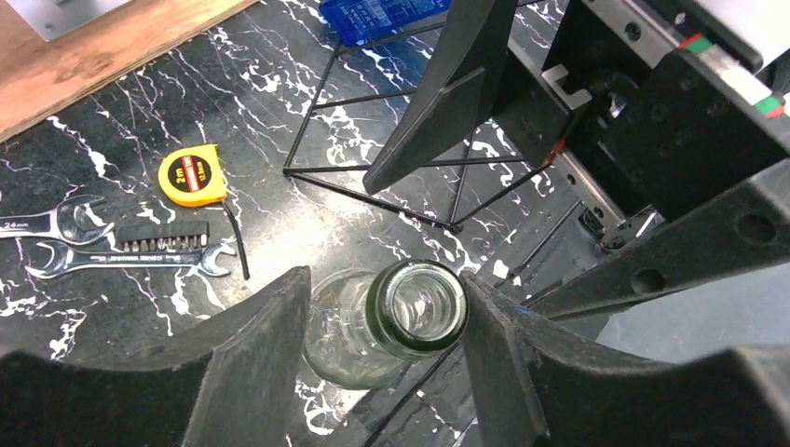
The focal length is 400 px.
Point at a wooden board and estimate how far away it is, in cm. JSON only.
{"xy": [53, 72], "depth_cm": 39.1}
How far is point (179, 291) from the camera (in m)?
0.38
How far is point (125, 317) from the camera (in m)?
0.36
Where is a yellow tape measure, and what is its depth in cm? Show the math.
Position in the image: (190, 172)
Opposite edges: (185, 148), (196, 206)
Size in pixels = √((196 − 185)² + (206 − 148)²) = 59 px
Real size ≈ 6.0 cm
Distance = focal length × real size / size in pixels = 400 × 6.0 / 59 = 40.7 cm
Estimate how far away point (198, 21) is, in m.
0.45
